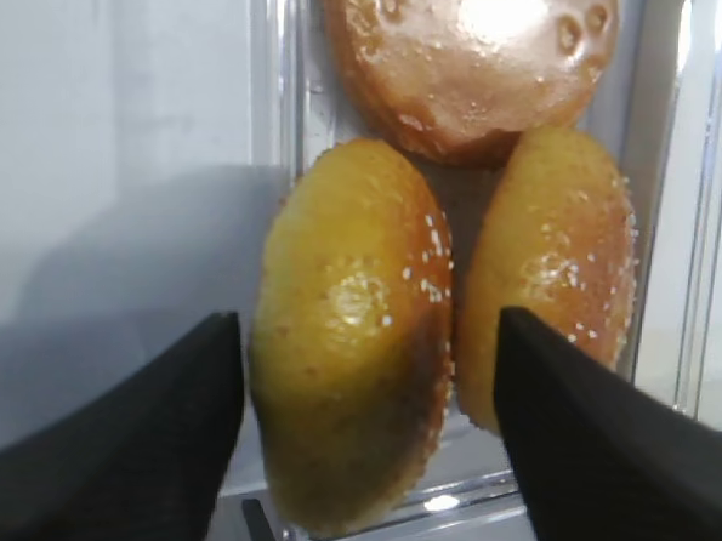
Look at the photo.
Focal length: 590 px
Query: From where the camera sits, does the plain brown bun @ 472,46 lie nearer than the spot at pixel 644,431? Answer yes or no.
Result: No.
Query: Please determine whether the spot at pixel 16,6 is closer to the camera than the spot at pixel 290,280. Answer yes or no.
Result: No.
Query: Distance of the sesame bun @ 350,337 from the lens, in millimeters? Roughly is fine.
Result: 107mm.
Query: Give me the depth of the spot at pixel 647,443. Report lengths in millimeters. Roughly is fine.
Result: 71mm.
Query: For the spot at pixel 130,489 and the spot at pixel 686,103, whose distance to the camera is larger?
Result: The spot at pixel 686,103.
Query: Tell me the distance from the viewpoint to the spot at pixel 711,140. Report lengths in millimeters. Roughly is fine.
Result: 235mm.
